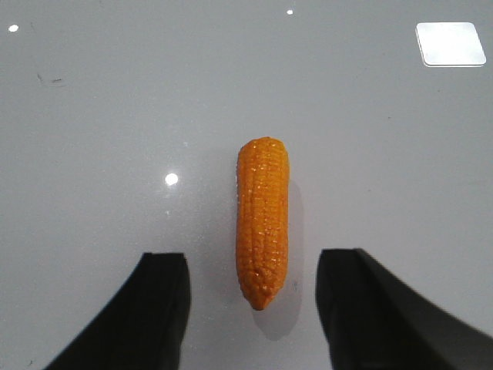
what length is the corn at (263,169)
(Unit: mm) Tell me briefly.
At its longest, the corn at (263,169) measures roughly 134 millimeters.
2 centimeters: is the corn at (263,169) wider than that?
yes
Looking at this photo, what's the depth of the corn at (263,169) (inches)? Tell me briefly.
The camera is separated from the corn at (263,169) by 11.7 inches.
